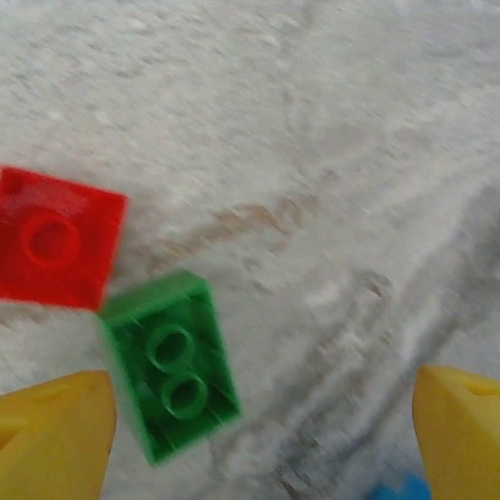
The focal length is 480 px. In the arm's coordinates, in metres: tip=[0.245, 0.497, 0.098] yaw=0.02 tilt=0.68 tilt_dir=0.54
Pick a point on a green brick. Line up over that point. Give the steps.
Green brick: at (161, 331)
Spot straight below the gripper: (152, 312)
Gap right in the image ≈ 0.002 m
Gap up in the image ≈ -0.006 m
Image right, in the arm's axes = (cos(yaw), sin(yaw)) = (cos(0.02), sin(0.02)) = (1.000, 0.020)
Image up, in the arm's axes = (-sin(yaw), cos(yaw)) = (-0.020, 1.000)
Move = gap right * image right + gap up * image up = 0.002 * (1.000, 0.020) + (-0.006) * (-0.020, 1.000) = (0.002, -0.006) m
Target = tip + move = (0.245, 0.497) + (0.002, -0.006) = (0.247, 0.491) m
Length of the move = sqrt(0.002^2 + (-0.006)^2) = 0.006 m
Lined up already (within 0.02 m)? 0.006 < 0.02, so yes
